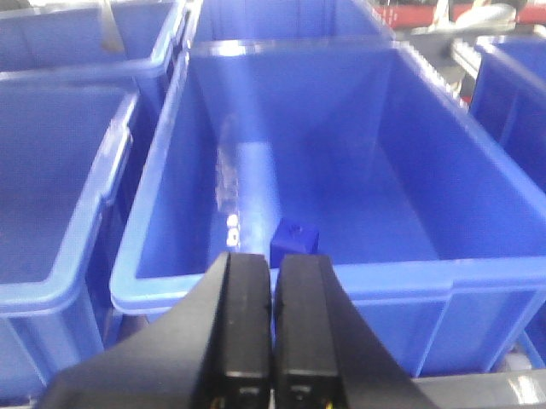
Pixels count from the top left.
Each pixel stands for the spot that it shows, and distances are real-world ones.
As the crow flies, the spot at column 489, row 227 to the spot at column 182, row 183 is thirteen inches.
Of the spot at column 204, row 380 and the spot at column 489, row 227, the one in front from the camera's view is the spot at column 204, row 380.
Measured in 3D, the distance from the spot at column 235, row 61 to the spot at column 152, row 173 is thirteen inches.
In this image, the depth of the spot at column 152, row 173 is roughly sixteen inches.
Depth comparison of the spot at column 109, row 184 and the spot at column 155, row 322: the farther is the spot at column 109, row 184.
